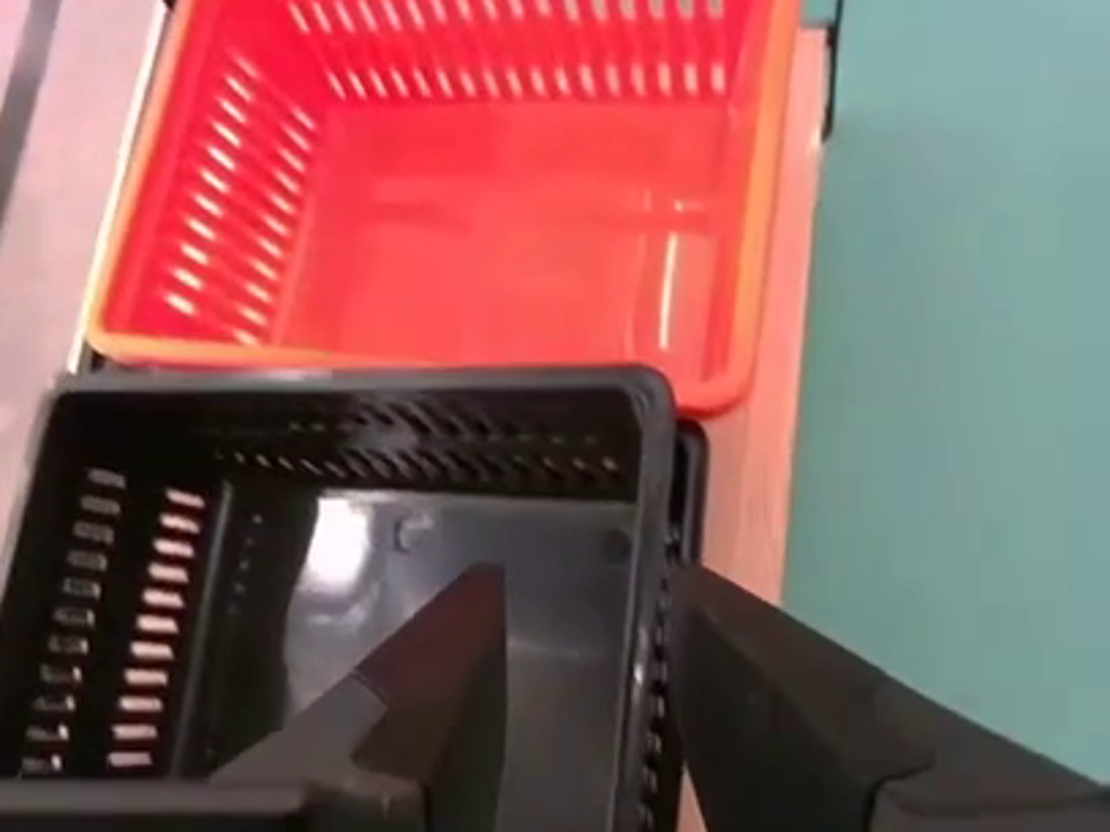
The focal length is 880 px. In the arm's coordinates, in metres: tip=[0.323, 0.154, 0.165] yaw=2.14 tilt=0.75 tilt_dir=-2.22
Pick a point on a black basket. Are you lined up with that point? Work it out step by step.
Black basket: at (262, 507)
Where the gripper would land if lowered vertically: (715, 690)
Offset right in the image ~ -0.115 m
Offset up in the image ~ 0.047 m
Image right, in the arm's axes = (cos(yaw), sin(yaw)) = (cos(2.14), sin(2.14)) = (-0.539, 0.842)
Image up, in the arm's axes = (-sin(yaw), cos(yaw)) = (-0.842, -0.539)
Move = offset right * image right + offset up * image up = -0.115 * (-0.539, 0.842) + 0.047 * (-0.842, -0.539) = (0.022, -0.122) m
Target = tip + move = (0.323, 0.154) + (0.022, -0.122) = (0.345, 0.032) m
Distance to move = sqrt(0.022**2 + (-0.122)**2) = 0.124 m
Lined up (within 0.02 m)? 0.124 >= 0.02, so no
